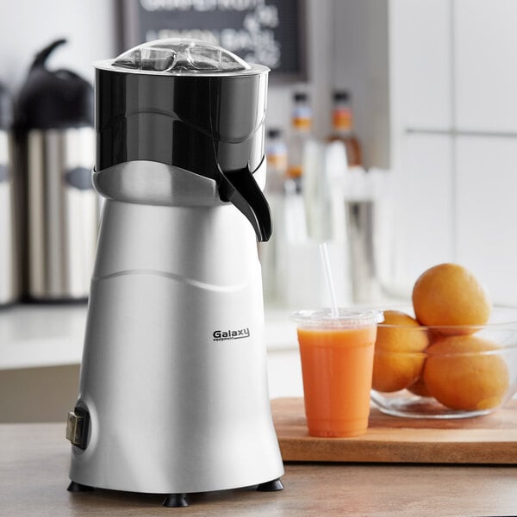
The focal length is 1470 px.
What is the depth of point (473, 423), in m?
1.35
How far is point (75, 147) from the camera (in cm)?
236.8
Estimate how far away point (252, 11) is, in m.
2.67
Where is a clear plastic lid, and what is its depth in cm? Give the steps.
Location: (180, 57)
Edge pixels: (118, 57), (249, 65)
Apparent size = sqrt((249 - 118)**2 + (65 - 57)**2) = 131 px
Actual size ~ 10.7 cm
Distance from the camera = focal length * actual size / apparent size = 1470 * 10.7 / 131 = 120.1 cm
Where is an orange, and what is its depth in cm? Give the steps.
Location: (466, 373)
Edge pixels: (426, 359), (507, 387)
Apparent size = sqrt((507 - 426)**2 + (387 - 359)**2) = 86 px
Actual size ~ 7.8 cm
Distance from the camera = focal length * actual size / apparent size = 1470 * 7.8 / 86 = 133.3 cm
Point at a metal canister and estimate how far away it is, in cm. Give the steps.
Location: (58, 182)
Edge pixels: (55, 42), (60, 298)
Apparent size = sqrt((60 - 55)**2 + (298 - 42)**2) = 256 px
Actual size ~ 41.7 cm
Distance from the camera = focal length * actual size / apparent size = 1470 * 41.7 / 256 = 239.4 cm
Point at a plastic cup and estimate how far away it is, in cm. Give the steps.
Location: (336, 369)
Edge pixels: (336, 436), (341, 308)
Apparent size = sqrt((341 - 336)**2 + (436 - 308)**2) = 128 px
Actual size ~ 11.2 cm
Distance from the camera = focal length * actual size / apparent size = 1470 * 11.2 / 128 = 128.6 cm
